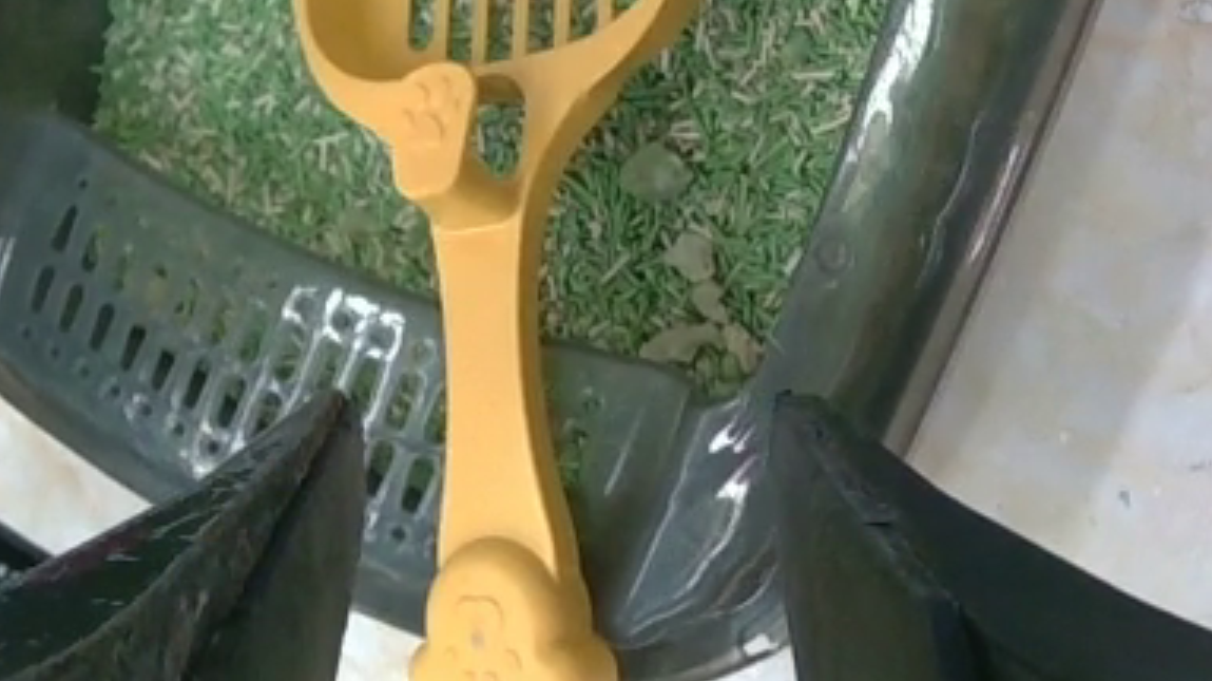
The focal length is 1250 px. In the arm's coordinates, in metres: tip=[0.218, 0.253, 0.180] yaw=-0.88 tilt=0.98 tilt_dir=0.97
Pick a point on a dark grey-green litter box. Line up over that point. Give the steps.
Dark grey-green litter box: pixel (150, 324)
Where the gripper would land: (748, 382)
Offset right in the image ≈ -0.145 m
Offset up in the image ≈ 0.010 m
Image right, in the arm's axes = (cos(yaw), sin(yaw)) = (cos(-0.88), sin(-0.88)) = (0.637, -0.771)
Image up, in the arm's axes = (-sin(yaw), cos(yaw)) = (0.771, 0.637)
Move = offset right × image right + offset up × image up = -0.145 × (0.637, -0.771) + 0.010 × (0.771, 0.637) = (-0.085, 0.118) m
New position = tip + move = (0.218, 0.253) + (-0.085, 0.118) = (0.133, 0.371) m
Distance to move = √((-0.085)² + 0.118²) = 0.145 m
Lined up before moving (within 0.02 m)? 0.145 ≥ 0.02, so no
